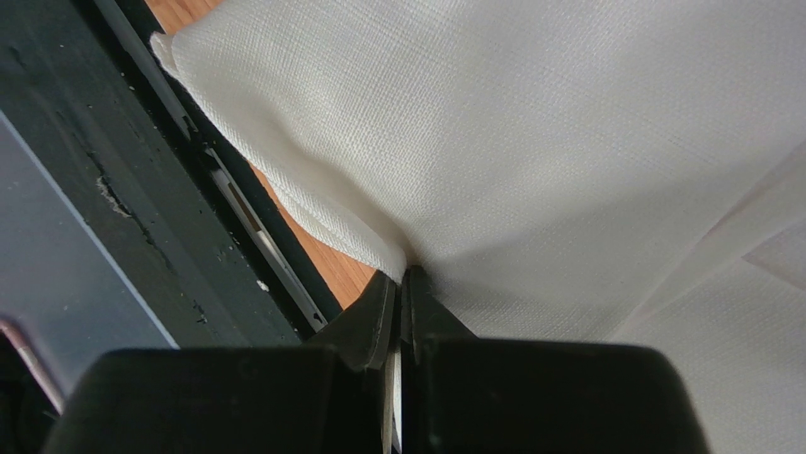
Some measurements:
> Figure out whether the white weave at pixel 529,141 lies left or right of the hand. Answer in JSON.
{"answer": "right"}
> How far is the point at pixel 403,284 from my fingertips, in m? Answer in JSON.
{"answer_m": 0.029}
